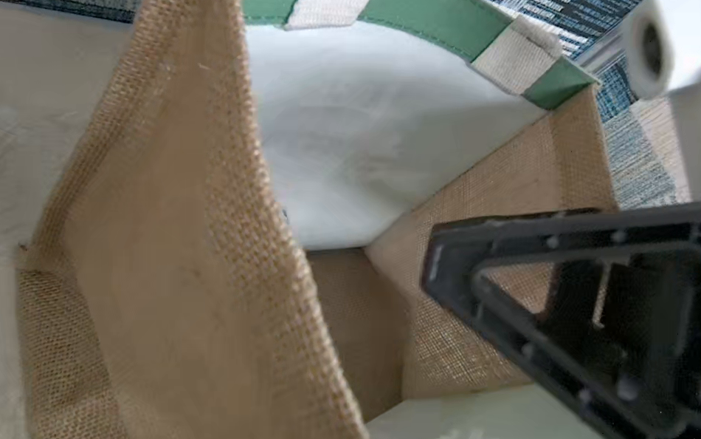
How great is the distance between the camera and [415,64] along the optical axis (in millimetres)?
208

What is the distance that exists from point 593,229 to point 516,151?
5.94 inches

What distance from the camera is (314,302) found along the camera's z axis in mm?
108

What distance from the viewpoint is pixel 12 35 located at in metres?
0.342

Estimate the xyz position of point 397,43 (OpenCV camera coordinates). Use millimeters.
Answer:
(19, -67, 195)

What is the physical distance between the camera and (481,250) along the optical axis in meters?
0.133

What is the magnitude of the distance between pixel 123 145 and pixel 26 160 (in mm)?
157

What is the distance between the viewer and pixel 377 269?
372mm

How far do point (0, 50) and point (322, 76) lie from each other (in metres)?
0.251

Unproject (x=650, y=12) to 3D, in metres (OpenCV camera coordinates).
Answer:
(0.106, -0.068, 0.162)

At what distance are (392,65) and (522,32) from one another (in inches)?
2.26

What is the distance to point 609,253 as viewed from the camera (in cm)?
12.6

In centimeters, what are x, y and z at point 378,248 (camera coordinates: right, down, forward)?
(2.2, 1.9, 37.0)

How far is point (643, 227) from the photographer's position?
126 millimetres

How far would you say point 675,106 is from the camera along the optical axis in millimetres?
173

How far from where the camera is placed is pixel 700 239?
12.3 cm

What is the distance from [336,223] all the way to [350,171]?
0.203 ft
